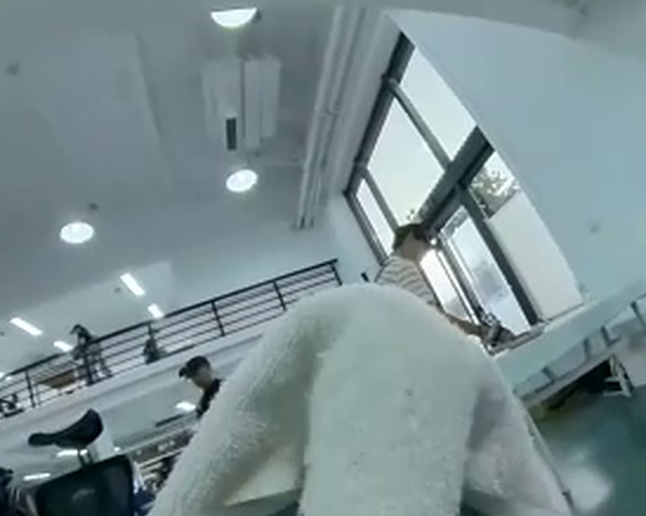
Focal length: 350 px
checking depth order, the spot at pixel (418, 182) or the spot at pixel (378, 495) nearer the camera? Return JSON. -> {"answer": "spot at pixel (378, 495)"}
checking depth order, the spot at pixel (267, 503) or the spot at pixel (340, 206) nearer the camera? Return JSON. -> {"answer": "spot at pixel (267, 503)"}
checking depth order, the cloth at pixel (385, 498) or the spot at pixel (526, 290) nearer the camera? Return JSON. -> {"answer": "cloth at pixel (385, 498)"}
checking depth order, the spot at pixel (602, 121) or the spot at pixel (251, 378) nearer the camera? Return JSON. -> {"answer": "spot at pixel (251, 378)"}
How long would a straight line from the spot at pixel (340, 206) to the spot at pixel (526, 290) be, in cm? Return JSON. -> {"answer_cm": 396.2}
